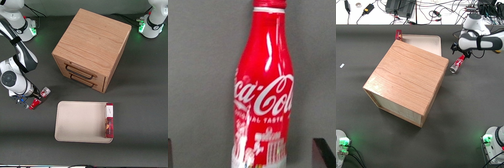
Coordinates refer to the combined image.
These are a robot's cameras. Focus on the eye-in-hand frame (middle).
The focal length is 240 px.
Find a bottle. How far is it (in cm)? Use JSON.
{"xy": [262, 105], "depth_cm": 18.2}
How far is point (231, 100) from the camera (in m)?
0.24
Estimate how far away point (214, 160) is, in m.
0.25
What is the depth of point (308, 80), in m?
0.24
